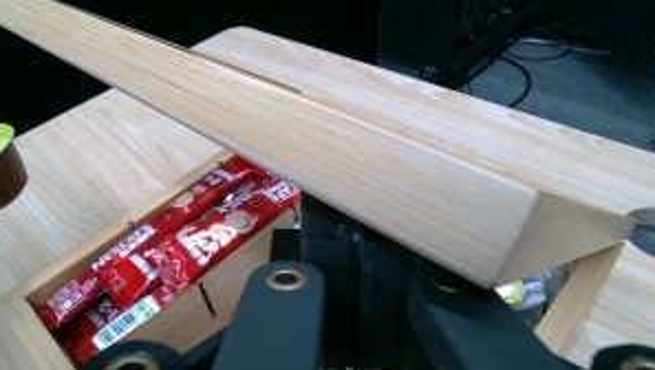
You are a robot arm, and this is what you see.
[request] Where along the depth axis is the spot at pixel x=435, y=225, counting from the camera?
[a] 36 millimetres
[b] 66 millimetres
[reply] b
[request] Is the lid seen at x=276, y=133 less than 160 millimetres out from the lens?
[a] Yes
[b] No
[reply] a
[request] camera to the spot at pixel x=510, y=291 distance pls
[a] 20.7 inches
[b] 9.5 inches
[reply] b
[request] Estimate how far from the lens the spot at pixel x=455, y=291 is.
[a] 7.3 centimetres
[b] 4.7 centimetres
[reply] a
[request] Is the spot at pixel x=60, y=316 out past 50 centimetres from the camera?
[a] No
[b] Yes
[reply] a
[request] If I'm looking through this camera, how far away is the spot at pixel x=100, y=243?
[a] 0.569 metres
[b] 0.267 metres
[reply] b
